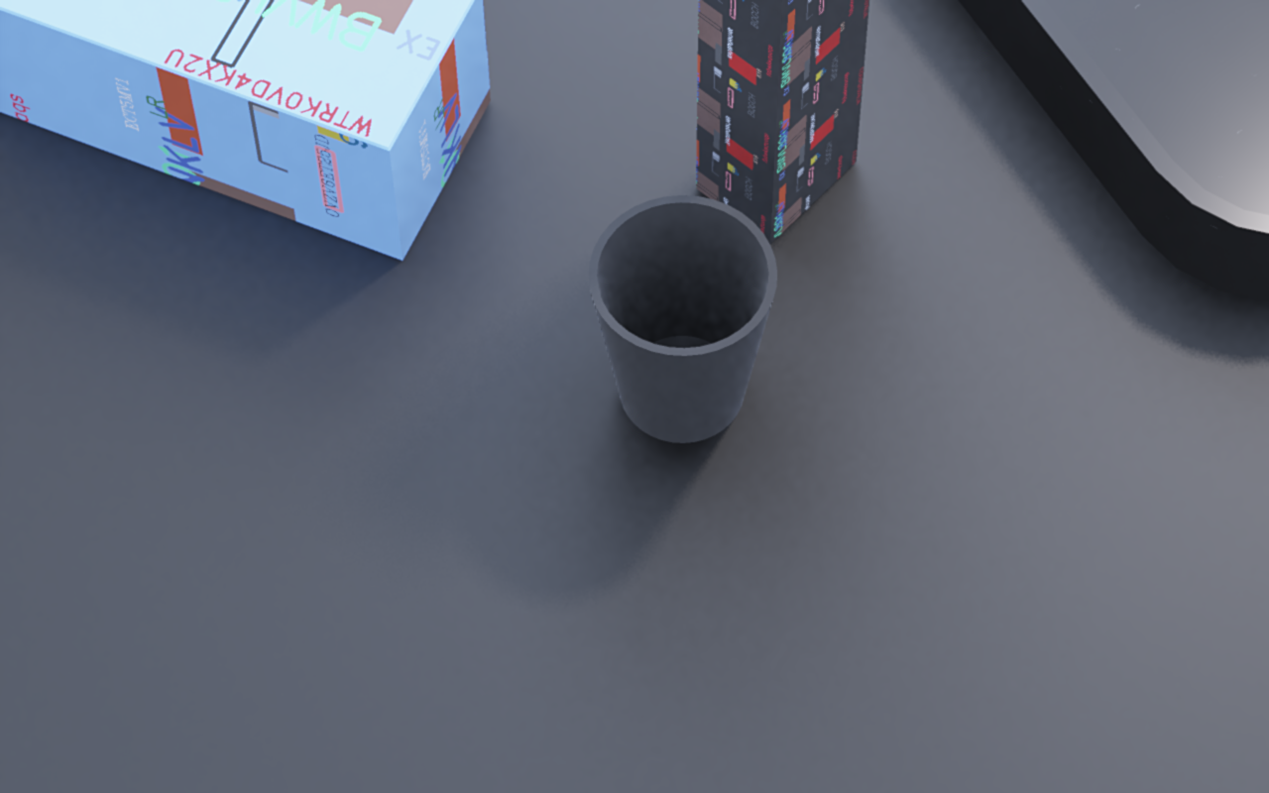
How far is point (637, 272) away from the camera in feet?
4.146

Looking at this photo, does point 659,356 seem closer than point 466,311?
Yes

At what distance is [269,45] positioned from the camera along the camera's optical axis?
128.2cm

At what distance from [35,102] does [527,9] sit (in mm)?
192

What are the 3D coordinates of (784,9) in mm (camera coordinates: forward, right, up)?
(1200, 51, 130)

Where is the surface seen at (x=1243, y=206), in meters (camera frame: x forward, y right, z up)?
(1.328, 0.227, 0.071)

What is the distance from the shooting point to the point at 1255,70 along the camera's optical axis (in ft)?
4.459

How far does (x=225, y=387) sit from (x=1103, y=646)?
0.329m

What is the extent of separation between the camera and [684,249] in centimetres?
126.2

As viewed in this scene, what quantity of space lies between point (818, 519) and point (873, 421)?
0.045m

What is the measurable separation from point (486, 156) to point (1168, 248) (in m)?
0.257

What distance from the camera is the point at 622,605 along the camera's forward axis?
125.1cm

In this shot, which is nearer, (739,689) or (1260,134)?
(739,689)

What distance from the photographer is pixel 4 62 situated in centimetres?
132.4

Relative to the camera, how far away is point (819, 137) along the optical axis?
1297mm

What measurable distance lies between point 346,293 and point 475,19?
112 mm

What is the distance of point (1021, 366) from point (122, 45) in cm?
34.5

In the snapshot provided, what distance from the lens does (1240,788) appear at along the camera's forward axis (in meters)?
1.214

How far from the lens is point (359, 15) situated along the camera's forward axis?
1.288 metres

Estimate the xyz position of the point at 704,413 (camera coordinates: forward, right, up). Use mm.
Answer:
(1261, 25, -6)
